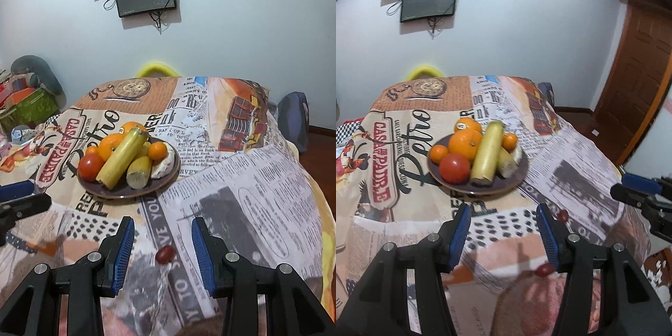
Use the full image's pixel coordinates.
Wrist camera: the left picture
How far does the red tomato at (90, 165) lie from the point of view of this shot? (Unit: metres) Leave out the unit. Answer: 0.288
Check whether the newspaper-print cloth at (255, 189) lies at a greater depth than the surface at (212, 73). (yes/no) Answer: No.
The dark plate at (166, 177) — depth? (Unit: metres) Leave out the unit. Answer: 0.303
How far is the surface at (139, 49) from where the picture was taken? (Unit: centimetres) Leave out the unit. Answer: 112.6
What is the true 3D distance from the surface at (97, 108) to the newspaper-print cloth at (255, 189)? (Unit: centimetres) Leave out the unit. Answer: 50.4
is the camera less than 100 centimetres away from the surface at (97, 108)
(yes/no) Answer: Yes.
